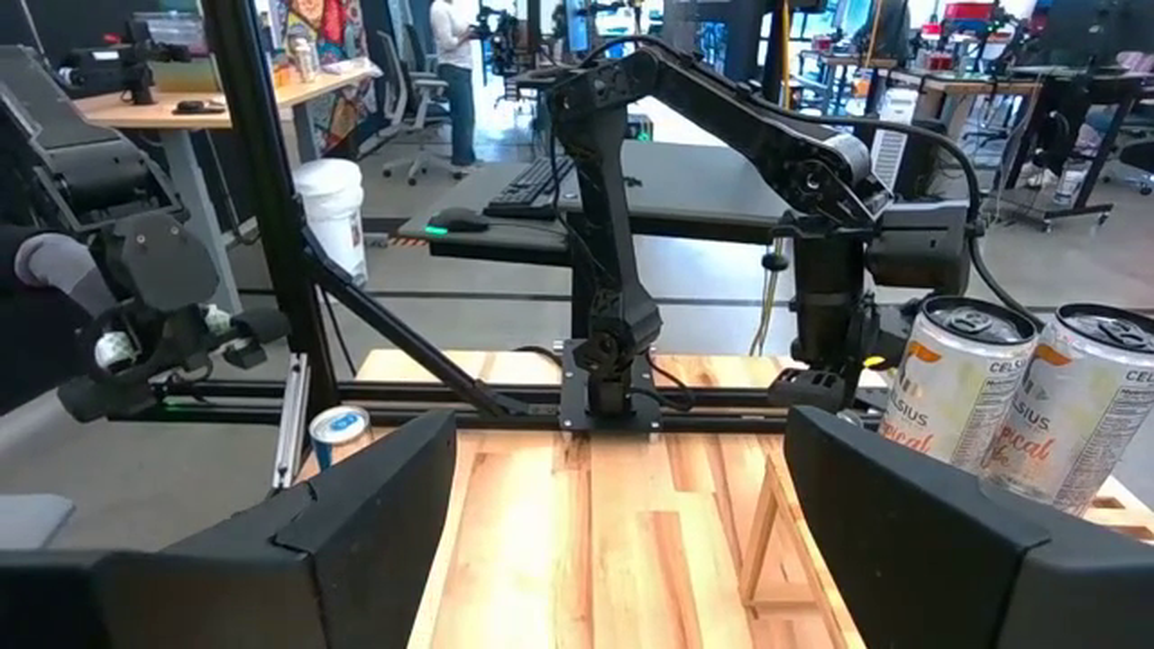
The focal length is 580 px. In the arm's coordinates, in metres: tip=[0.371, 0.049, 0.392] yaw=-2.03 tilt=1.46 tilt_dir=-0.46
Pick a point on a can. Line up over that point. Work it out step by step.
Can: pixel (970, 339)
Going straight down, the gripper lands: below the image
Offset right in the image ≈ 0.210 m
Offset up in the image ≈ 0.189 m
Image right, in the arm's axes = (cos(yaw), sin(yaw)) = (cos(-2.03), sin(-2.03)) = (-0.443, -0.896)
Image up, in the arm's axes = (-sin(yaw), cos(yaw)) = (0.896, -0.443)
Move = offset right · image right + offset up · image up = 0.210 · (-0.443, -0.896) + 0.189 · (0.896, -0.443) = (0.076, -0.272) m
New position = tip + move = (0.371, 0.049) + (0.076, -0.272) = (0.447, -0.223) m
Length of the move = √(0.076² + (-0.272)²) = 0.282 m
Lined up already (within 0.02 m)? 0.282 ≥ 0.02, so no
